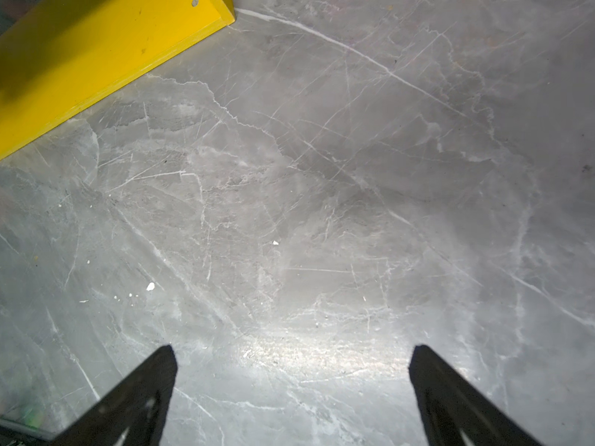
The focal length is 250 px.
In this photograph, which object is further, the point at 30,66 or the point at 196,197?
the point at 30,66

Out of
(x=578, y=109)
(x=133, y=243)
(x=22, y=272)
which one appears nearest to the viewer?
(x=578, y=109)

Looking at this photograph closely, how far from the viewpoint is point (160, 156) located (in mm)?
315

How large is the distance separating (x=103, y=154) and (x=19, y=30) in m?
0.286

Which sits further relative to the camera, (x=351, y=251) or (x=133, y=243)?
(x=133, y=243)

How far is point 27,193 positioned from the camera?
400 millimetres

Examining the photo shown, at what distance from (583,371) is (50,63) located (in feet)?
2.309

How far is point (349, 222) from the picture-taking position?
239 millimetres

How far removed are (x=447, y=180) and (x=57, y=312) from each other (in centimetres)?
52.8

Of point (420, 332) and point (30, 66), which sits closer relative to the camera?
point (420, 332)

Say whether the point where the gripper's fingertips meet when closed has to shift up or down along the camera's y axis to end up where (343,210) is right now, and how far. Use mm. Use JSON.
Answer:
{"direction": "up", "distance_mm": 59}

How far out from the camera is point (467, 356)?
0.207 m

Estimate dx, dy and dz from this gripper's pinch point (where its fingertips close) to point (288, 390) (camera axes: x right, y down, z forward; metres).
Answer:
(-0.006, 0.108, 0.157)

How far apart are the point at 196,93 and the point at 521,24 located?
0.321 m

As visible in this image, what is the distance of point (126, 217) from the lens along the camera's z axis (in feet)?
1.081

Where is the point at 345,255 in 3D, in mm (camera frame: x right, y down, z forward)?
(45, 28, 239)

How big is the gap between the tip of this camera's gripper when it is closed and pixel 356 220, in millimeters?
161

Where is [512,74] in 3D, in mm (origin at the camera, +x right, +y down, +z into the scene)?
(174, -113, 203)

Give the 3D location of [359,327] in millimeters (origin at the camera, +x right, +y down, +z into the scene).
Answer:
(56, 89, 234)

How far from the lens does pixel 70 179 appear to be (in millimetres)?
369

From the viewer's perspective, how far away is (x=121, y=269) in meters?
0.328

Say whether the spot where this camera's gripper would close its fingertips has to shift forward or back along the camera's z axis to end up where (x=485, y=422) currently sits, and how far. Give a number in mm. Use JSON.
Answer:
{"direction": "back", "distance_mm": 34}

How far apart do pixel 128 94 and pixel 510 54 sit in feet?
1.420

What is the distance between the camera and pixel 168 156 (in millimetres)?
310

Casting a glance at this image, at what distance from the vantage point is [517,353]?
0.198 meters

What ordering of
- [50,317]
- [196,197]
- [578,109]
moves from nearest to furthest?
[578,109] < [196,197] < [50,317]

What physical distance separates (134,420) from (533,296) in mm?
258
